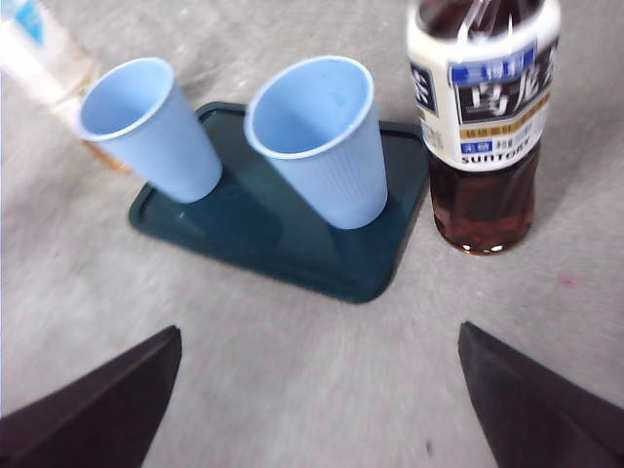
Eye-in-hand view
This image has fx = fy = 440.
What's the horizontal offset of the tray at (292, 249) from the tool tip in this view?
2.2 cm left.
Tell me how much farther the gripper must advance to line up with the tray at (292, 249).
22.1 cm.
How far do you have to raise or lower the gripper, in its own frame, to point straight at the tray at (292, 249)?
6.8 cm down.
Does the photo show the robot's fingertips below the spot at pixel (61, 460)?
No.
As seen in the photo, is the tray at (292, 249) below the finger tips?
No.
